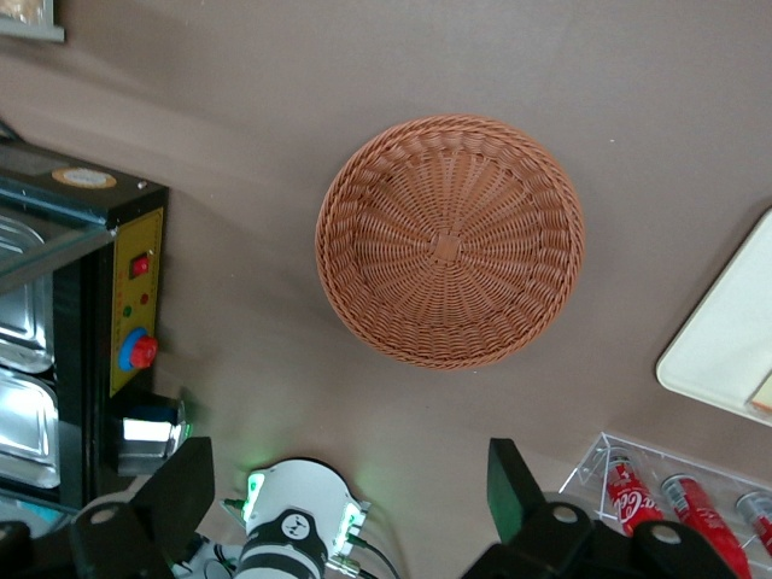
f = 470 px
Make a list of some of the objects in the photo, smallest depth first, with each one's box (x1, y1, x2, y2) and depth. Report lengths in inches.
- round wicker basket: [316, 115, 584, 369], 21.7 in
- red soda can: [606, 448, 663, 536], 22.9 in
- white tray: [656, 210, 772, 426], 23.1 in
- red soda can: [662, 474, 751, 579], 24.9 in
- clear plastic container: [560, 433, 772, 579], 26.7 in

